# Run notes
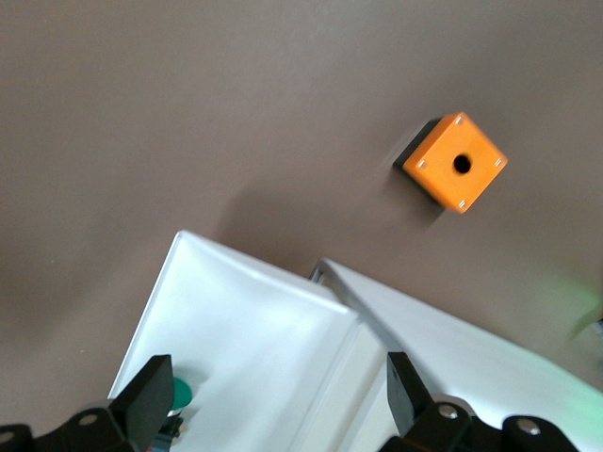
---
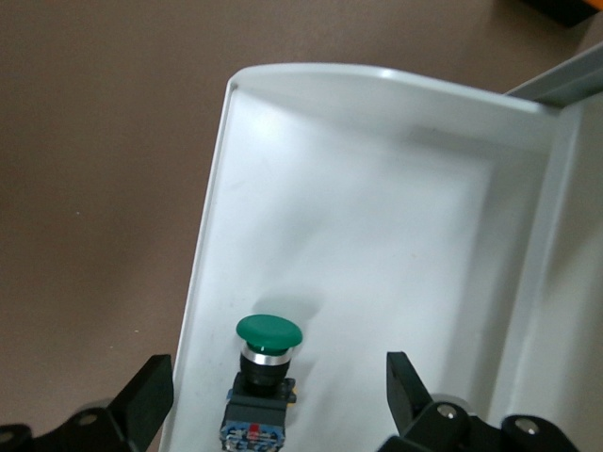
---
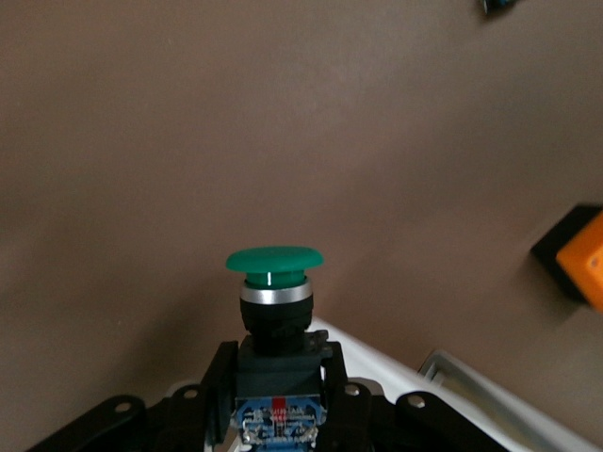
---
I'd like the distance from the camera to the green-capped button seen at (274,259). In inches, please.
Approximately 5.3 inches.
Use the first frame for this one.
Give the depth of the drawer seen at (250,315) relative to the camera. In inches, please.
Approximately 13.9 inches.
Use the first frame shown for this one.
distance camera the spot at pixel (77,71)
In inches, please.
Approximately 14.3 inches.
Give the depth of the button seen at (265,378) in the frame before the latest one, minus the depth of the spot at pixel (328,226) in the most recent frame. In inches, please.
-5.2 inches.
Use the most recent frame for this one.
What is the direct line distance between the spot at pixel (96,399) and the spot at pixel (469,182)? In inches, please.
Approximately 15.7 inches.
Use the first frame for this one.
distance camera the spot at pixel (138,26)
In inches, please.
Approximately 14.3 inches.
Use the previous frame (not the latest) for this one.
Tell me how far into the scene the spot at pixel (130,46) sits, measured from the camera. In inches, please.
Approximately 11.4 inches.
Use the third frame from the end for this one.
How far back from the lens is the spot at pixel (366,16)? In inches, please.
Approximately 15.5 inches.
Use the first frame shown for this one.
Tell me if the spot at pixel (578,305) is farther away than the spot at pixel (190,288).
Yep.
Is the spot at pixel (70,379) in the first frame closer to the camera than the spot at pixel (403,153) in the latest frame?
Nope.
